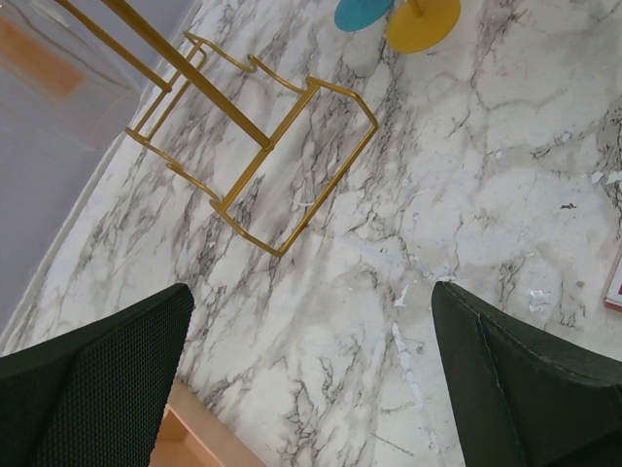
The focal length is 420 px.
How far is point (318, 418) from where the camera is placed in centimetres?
31.0

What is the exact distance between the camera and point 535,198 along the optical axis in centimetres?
28.3

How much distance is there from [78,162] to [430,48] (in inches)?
21.45

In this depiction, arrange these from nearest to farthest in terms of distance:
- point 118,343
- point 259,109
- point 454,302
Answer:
point 118,343
point 454,302
point 259,109

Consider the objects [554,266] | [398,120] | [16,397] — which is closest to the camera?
[16,397]

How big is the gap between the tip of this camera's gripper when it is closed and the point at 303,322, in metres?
0.208

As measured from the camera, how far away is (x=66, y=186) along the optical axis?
656 millimetres

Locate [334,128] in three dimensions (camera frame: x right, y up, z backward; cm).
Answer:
(2.4, 10.2, -41.4)

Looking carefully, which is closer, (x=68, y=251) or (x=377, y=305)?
(x=377, y=305)

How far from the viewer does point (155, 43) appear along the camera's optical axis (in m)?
0.286

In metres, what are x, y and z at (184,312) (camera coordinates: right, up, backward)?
(-0.042, -0.026, -0.142)

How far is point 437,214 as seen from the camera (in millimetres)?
319

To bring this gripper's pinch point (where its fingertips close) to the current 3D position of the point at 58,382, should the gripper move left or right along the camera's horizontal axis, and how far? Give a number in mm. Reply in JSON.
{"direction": "left", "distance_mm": 46}

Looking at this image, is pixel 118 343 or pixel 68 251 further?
pixel 68 251

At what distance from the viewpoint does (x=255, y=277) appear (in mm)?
398

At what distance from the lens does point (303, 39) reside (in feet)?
1.635

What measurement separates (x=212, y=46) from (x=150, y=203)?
8.42 inches

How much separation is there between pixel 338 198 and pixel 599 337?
0.223 metres

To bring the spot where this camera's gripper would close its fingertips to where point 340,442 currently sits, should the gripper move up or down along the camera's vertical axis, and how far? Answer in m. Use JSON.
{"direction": "down", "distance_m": 0.127}

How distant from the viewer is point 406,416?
0.276 metres

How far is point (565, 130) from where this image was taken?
28.9 cm

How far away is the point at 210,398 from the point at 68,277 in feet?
1.096

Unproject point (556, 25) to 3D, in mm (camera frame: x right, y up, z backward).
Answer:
(195, 165, -323)

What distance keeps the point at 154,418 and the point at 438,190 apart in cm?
26.8

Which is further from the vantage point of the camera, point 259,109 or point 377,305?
point 259,109

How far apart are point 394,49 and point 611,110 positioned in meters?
0.207

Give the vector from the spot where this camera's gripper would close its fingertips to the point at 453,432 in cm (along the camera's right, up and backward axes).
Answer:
(8.9, -10.4, -10.8)
